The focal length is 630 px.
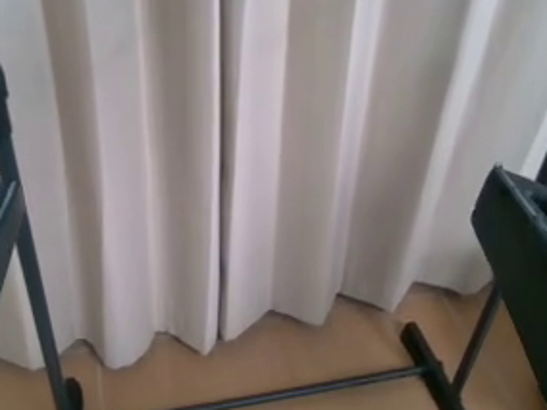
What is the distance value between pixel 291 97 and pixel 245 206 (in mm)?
214

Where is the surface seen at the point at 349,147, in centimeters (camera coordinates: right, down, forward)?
(13.3, -10.4, 116.6)

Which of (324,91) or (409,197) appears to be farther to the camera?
(409,197)

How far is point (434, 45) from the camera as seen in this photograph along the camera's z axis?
1.075m

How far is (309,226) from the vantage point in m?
1.248

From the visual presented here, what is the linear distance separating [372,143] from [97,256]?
0.555 meters

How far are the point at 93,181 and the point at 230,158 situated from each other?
22.9 centimetres

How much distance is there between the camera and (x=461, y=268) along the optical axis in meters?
1.493

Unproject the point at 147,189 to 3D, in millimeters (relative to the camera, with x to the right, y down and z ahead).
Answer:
(-226, -28, 1110)

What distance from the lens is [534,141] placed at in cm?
126.3

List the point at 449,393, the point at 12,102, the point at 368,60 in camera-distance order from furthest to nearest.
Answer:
the point at 449,393 > the point at 368,60 > the point at 12,102

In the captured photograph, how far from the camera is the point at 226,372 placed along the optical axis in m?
1.350

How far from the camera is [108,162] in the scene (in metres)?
1.003

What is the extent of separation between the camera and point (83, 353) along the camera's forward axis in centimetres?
135.4

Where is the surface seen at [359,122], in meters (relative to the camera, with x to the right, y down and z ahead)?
(0.149, -0.148, 1.158)

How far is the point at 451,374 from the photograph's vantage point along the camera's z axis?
139.9 centimetres

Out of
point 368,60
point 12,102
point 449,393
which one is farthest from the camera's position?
point 449,393

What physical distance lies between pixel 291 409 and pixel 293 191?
0.453 meters

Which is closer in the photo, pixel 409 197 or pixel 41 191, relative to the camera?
pixel 41 191

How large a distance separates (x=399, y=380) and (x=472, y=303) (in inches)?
12.25

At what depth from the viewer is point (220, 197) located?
1.123 meters

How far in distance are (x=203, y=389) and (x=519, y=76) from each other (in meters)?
0.862
